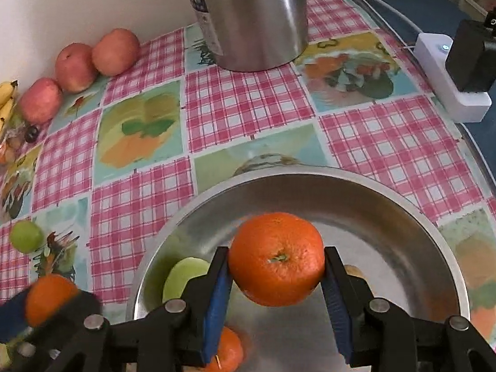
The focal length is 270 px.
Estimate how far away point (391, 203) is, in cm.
17.3
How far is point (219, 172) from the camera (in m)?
0.236
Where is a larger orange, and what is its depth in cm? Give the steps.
Location: (275, 259)
Endpoints: (228, 259), (324, 259)
Apparent span = 324 - 228 = 96 px
Actual span: about 3.7 cm
Depth = focal length * actual span / apparent span = 270 * 3.7 / 96 = 10.4 cm
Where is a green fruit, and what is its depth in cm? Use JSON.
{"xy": [186, 269], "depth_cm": 17.1}
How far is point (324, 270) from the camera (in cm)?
10.5
